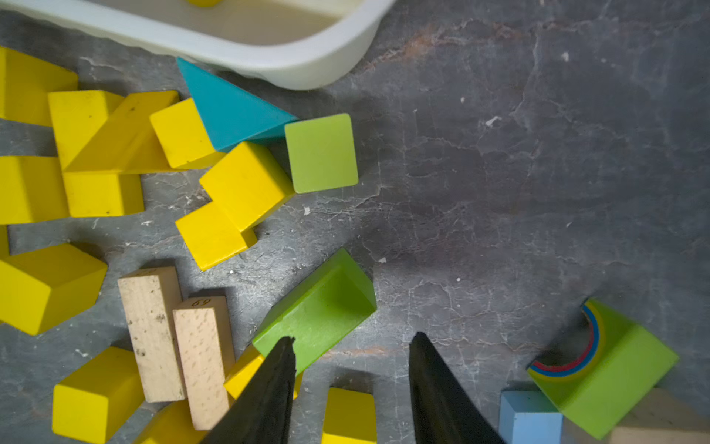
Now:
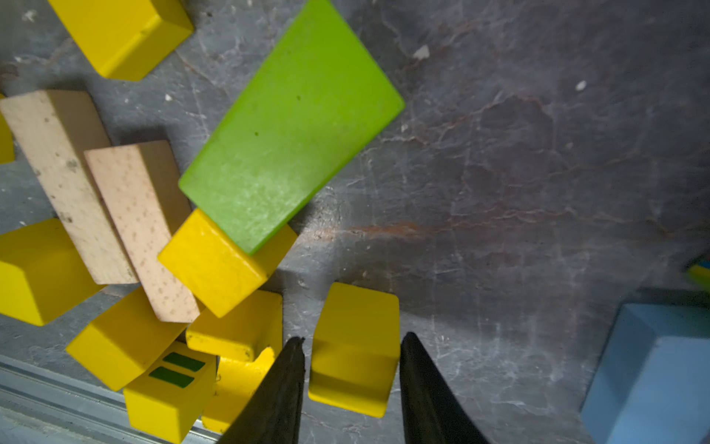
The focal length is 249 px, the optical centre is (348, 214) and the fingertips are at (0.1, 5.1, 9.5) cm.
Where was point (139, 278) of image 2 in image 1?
[188, 395]
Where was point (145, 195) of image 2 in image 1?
[211, 337]
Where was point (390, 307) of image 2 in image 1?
[368, 403]
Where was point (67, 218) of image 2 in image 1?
[141, 352]
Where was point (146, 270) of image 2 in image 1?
[195, 389]
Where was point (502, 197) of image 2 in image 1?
[429, 331]
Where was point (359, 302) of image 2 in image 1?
[348, 401]
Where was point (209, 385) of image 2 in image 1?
out of view
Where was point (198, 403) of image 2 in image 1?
out of view
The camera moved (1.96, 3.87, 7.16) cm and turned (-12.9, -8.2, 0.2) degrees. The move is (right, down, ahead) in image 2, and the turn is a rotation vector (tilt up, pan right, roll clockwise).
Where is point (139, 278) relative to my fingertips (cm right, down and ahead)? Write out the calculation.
In image 1: (188, 395)
Lens distortion: small
Corrected for the turn = (188, 395) rotated by (12.9, 8.2, -0.2) degrees = (250, 312)
Parallax in x = 250 - 139 = 111 px
Pixels from centre = 250 - 348 = -98 px
Depth = (focal length * move right - pixels from centre * move ahead) / parallax = (249 * 1.96 - (-98) * 7.16) / 111 = (488.04 - (-701.68)) / 111 = 1189.72 / 111 = 10.7 cm
Right of the camera ≈ -9.0 cm
Down from the camera ≈ 2.6 cm
Offset = (right, down, depth) - fingertips = (-9.0, 2.6, 10.7) - (0.1, 5.1, 9.5) = (-9.1, -2.5, 1.2) cm
Would the fingertips close on that exact spot? no
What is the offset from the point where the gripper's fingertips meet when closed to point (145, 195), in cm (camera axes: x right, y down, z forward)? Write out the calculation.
In image 1: (211, 337)
Lens distortion: small
Corrected for the turn = (211, 337) rotated by (12.9, 8.2, -0.2) degrees = (263, 268)
Parallax in x = 263 - 145 = 118 px
Pixels from centre = 263 - 348 = -85 px
Depth = (focal length * move right - pixels from centre * move ahead) / parallax = (249 * 1.96 - (-85) * 7.16) / 118 = (488.04 - (-608.6)) / 118 = 1096.64 / 118 = 9.3 cm
Right of the camera = (x - centre x) * depth / focal length = (145 - 348) * 9.3 / 249 = -7.6 cm
Down from the camera = (y - centre y) * depth / focal length = (195 - 214) * 9.3 / 249 = -0.7 cm
Offset = (right, down, depth) - fingertips = (-7.6, -0.7, 9.3) - (0.1, 5.1, 9.5) = (-7.7, -5.8, -0.2) cm
Would the fingertips close on that exact spot? no
